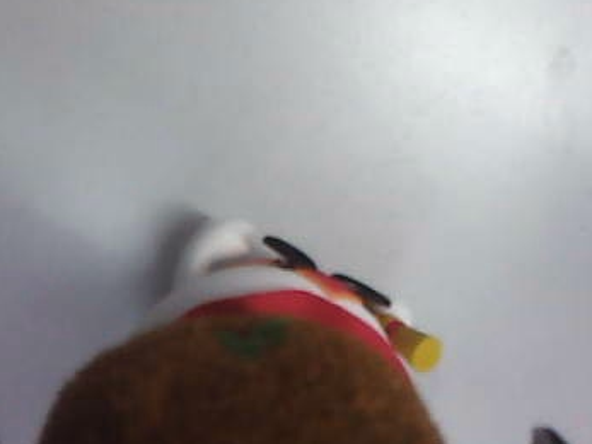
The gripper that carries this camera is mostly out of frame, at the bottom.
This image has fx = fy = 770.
Tell me the sideways distance I'd have to cover to line up with the doll at (289, 289).
That's 0.1 cm to the right.

wrist cam: the kiwi at (244, 436) above or below the jaws' center line, how far
Should be 1.8 cm up.

How far in front of the end effector tip, along its axis, is the doll at (289, 289)?
3.8 cm along the approach axis.

